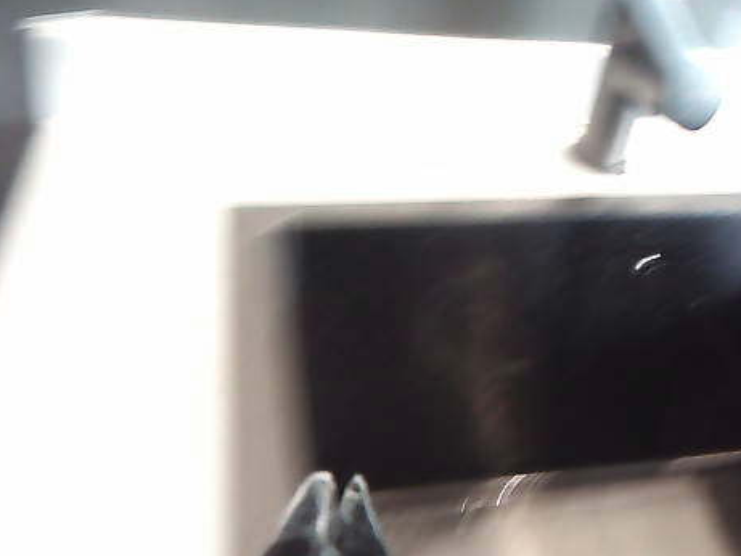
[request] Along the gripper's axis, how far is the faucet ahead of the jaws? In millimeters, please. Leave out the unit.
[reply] 309
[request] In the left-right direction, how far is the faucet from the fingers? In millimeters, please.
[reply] right: 135
